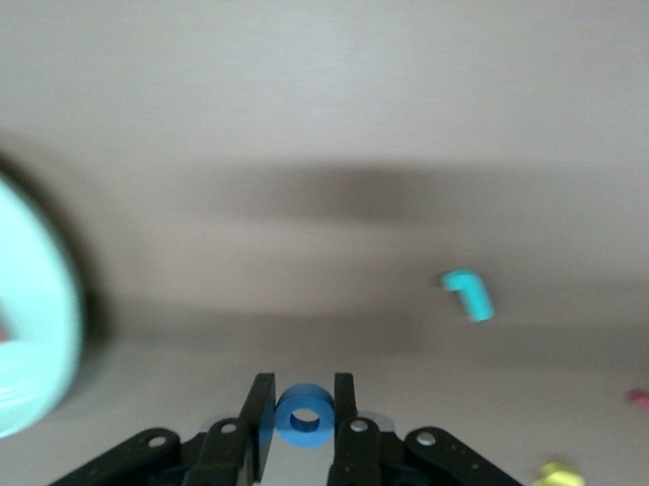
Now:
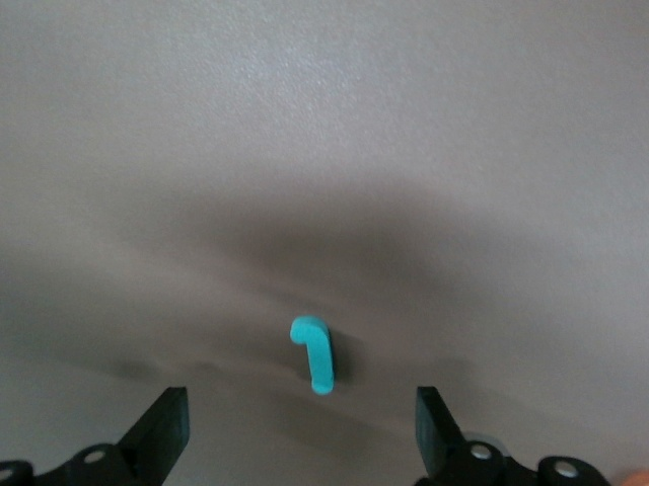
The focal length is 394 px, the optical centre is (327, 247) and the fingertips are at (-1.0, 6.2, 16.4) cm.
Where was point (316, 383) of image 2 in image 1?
[481, 313]
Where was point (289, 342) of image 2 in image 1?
[442, 291]
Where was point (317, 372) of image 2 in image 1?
[480, 304]
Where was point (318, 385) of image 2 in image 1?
[482, 313]
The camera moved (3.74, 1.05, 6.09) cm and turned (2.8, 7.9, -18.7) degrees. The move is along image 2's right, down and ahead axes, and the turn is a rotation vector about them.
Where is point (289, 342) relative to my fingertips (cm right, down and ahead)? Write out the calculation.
In image 1: (442, 291)
Lens distortion: small
Corrected for the turn = (442, 291) rotated by (-2.8, -7.9, 18.7) degrees = (364, 334)
Disparity in x = 364 - 289 = 75 px
Pixels from centre = 364 - 327 = 37 px
Depth = (focal length * move right - pixels from centre * move ahead) / disparity = (394 * 3.74 - 37 * 6.09) / 75 = (1473.56 - 225.33) / 75 = 1248.23 / 75 = 16.6 cm
Right of the camera = (x - centre x) * depth / focal length = (289 - 327) * 16.6 / 394 = -1.6 cm
Down from the camera = (y - centre y) * depth / focal length = (342 - 247) * 16.6 / 394 = 4.0 cm
Offset = (right, down, depth) - fingertips = (-1.6, 4.0, 16.6) - (-1.0, 6.2, 16.4) = (-0.6, -2.2, 0.2) cm
Between the fingers? no
